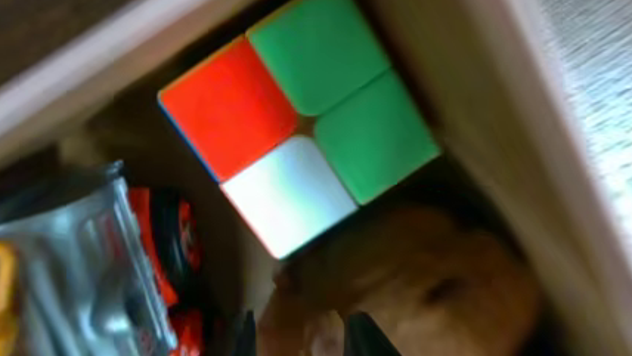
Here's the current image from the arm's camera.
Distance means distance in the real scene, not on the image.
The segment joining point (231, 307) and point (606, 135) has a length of 15.4 centimetres.
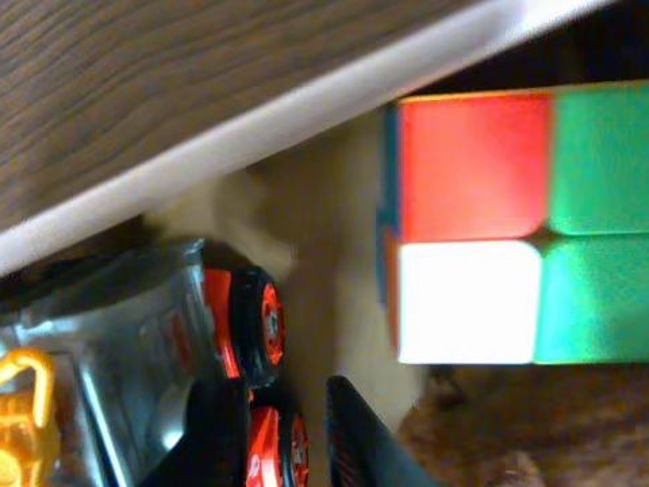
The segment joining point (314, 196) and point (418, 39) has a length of 5.1 centimetres.
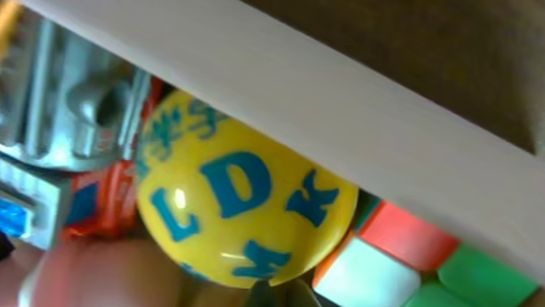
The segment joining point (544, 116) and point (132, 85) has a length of 13.5 centimetres.
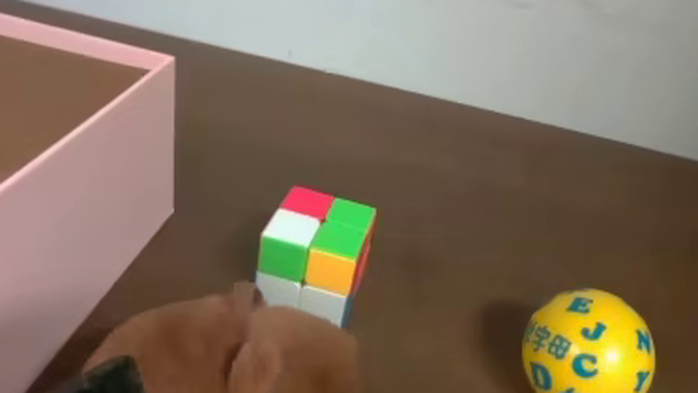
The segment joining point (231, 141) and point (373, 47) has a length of 19.9 centimetres.
